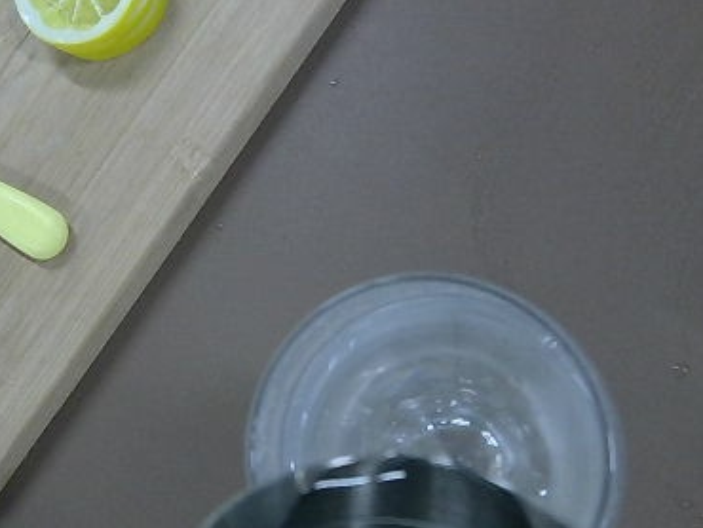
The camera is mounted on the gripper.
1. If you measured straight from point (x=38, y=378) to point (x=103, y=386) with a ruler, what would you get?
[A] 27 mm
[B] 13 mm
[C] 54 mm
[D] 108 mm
A
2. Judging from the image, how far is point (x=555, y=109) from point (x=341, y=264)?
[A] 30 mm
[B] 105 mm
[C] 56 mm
B
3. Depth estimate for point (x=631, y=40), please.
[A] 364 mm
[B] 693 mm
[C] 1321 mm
A
